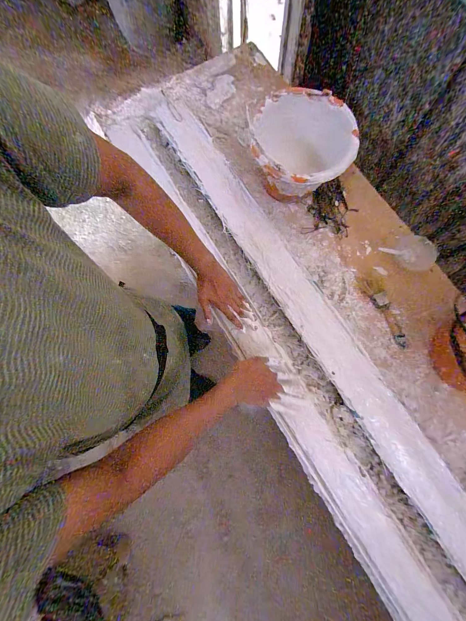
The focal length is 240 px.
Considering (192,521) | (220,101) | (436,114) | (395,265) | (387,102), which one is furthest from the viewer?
(387,102)

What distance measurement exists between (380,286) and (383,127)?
38.32 inches

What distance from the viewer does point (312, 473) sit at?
1.774ft

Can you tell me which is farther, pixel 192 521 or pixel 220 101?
pixel 220 101

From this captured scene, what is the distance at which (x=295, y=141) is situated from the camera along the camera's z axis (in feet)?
2.14

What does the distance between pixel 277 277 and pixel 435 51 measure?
3.331 ft

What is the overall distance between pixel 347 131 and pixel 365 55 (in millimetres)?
707

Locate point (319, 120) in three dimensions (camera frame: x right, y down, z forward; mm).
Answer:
(212, -464, 605)

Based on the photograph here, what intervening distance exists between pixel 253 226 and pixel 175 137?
359mm

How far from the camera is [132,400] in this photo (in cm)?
37.4

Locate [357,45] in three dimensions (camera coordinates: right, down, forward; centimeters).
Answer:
(46.6, -99.2, 93.5)

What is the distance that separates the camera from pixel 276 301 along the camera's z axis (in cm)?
60.7

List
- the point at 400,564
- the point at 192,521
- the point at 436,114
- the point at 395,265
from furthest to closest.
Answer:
the point at 436,114 → the point at 395,265 → the point at 400,564 → the point at 192,521

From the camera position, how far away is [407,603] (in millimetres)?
481

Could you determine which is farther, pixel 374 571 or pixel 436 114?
pixel 436 114

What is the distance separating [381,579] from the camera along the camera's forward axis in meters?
0.51

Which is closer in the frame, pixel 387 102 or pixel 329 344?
pixel 329 344

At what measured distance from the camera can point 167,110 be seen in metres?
0.75

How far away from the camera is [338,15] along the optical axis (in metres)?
0.86

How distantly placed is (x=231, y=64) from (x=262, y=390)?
1.04 m

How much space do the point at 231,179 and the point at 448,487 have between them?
2.945ft

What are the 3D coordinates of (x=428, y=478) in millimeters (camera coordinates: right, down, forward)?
(421, 361, 519)

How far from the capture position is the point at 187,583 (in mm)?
283
